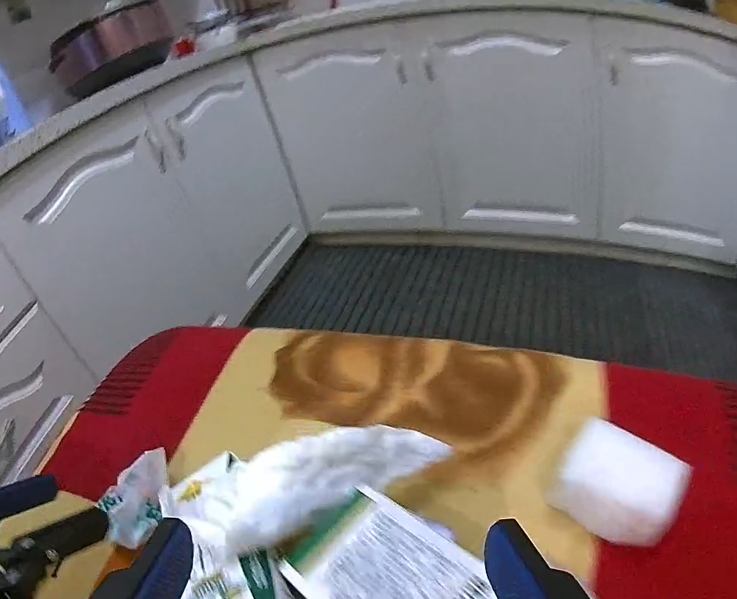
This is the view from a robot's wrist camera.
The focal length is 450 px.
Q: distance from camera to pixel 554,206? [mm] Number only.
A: 1189
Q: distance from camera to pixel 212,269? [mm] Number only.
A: 1066
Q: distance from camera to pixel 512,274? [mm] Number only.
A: 1221
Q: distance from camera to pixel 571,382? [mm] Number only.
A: 247
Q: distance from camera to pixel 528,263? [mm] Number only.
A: 1252
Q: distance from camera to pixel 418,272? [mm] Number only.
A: 1300
